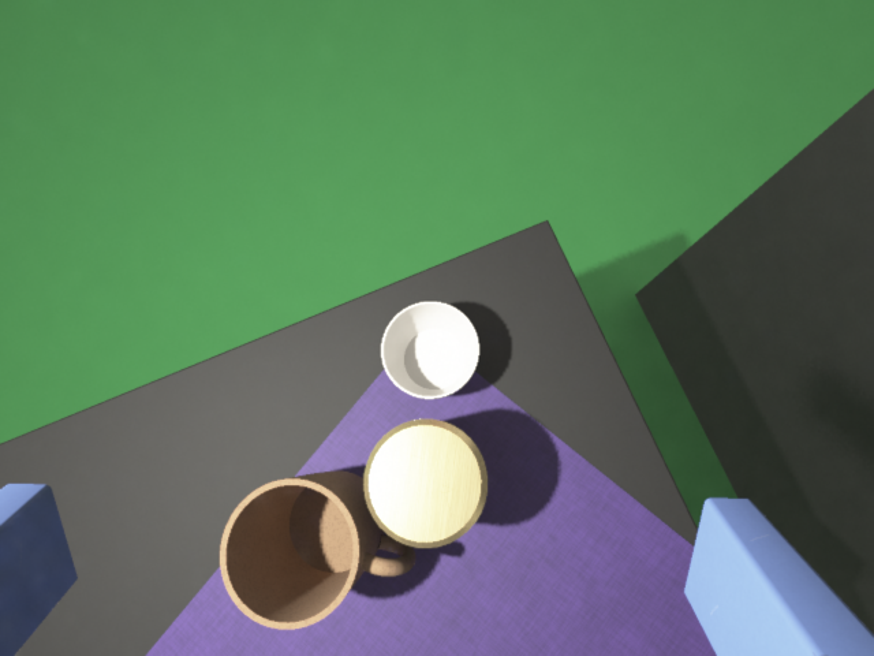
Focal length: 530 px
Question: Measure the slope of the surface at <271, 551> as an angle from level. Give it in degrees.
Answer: 89 degrees.

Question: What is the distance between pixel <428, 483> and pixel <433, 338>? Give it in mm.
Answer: 148 millimeters.

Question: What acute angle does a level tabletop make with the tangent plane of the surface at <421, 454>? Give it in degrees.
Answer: 0 degrees.

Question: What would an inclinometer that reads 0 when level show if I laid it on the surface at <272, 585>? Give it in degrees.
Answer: 89 degrees.

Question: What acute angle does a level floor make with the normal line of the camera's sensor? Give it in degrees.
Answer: 78 degrees.

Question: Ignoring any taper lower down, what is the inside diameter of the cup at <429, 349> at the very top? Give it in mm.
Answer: 68 millimeters.

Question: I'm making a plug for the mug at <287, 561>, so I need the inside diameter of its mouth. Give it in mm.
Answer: 75 millimeters.

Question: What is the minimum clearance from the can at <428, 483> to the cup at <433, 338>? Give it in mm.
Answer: 16 millimeters.

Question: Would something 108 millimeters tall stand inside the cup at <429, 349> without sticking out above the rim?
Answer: Nope.

